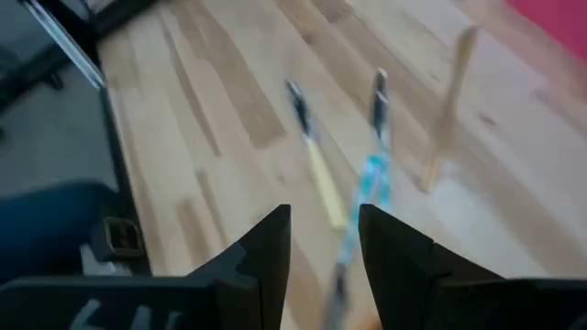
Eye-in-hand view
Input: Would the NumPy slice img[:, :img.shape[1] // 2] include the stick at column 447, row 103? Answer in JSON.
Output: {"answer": "no"}
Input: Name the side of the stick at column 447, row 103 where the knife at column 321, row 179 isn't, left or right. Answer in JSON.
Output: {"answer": "right"}
